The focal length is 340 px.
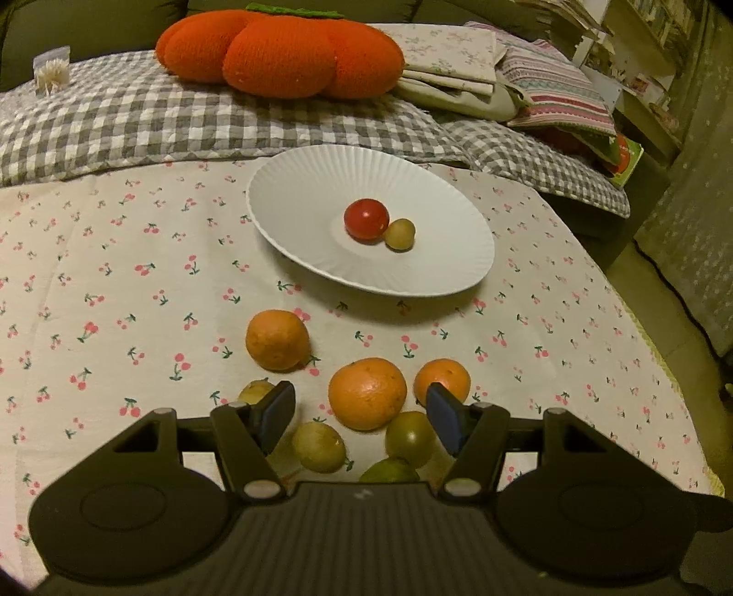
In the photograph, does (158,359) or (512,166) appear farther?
(512,166)

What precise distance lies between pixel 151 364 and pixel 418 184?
11.53 inches

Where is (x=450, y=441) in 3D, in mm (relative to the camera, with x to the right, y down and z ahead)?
(30, 45, 108)

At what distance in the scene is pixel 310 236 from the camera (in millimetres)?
260

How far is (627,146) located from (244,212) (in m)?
0.93

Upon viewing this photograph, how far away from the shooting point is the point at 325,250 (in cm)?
25.5

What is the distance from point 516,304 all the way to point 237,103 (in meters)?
0.37

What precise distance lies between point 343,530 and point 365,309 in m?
0.20

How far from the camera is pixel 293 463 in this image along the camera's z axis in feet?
0.54

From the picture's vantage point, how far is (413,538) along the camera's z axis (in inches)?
1.85

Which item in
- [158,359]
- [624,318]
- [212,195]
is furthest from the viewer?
[624,318]

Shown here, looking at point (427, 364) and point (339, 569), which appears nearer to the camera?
point (339, 569)

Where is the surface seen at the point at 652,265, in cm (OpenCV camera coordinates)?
(186.0, -27.8, 158.6)

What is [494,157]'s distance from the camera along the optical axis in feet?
1.54

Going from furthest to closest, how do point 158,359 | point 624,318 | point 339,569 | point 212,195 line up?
1. point 624,318
2. point 212,195
3. point 158,359
4. point 339,569

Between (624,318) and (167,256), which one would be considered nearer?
(167,256)

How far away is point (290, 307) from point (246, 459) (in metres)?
0.16

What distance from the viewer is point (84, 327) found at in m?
0.17

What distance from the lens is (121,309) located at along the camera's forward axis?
191 millimetres

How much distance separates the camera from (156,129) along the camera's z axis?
28.3 cm

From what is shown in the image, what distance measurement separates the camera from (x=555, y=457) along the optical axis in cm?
6.5

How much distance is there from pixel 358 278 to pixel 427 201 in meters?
0.15

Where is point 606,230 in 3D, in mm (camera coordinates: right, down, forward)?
(656, -209, 730)
